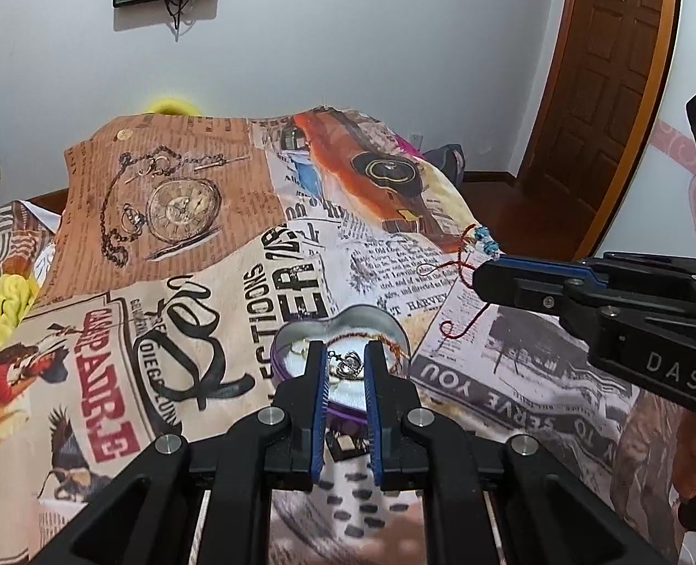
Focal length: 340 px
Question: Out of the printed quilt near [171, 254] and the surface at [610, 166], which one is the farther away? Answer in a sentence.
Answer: The surface at [610, 166] is the more distant one.

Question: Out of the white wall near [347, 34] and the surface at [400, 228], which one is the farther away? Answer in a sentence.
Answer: The white wall near [347, 34] is the more distant one.

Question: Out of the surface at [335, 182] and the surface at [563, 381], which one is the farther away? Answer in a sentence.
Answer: The surface at [335, 182] is the more distant one.

